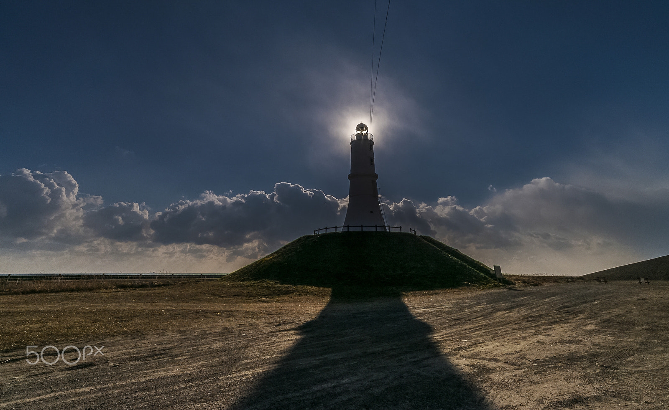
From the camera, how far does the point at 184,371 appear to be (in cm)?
629

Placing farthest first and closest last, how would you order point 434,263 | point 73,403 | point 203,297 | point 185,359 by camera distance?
point 434,263 > point 203,297 > point 185,359 > point 73,403

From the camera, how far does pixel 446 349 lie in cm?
773

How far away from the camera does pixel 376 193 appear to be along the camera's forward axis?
1801 inches

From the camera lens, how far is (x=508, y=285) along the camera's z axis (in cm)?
2894

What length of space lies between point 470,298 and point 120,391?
1967 cm

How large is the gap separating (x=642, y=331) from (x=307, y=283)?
22.8 meters

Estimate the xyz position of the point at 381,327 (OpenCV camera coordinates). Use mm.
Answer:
(1813, 4757, 11062)

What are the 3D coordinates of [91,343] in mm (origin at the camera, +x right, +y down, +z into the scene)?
(-7586, 4325, 8875)

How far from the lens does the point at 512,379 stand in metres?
5.65

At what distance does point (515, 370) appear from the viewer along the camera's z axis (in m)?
6.11

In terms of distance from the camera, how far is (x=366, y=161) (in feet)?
151

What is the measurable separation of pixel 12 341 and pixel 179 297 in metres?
13.5

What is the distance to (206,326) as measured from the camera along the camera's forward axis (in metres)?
11.7

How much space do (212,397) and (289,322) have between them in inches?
302

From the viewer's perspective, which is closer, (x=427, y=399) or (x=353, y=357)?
(x=427, y=399)

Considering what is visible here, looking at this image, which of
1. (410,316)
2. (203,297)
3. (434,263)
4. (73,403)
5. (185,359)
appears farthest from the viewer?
(434,263)

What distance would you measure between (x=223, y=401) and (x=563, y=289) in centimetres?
2804

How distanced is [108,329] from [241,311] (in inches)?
244

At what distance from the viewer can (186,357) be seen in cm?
737

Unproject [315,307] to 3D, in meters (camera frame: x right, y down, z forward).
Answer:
(-1.19, 6.31, 17.42)

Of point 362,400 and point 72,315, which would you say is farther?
point 72,315
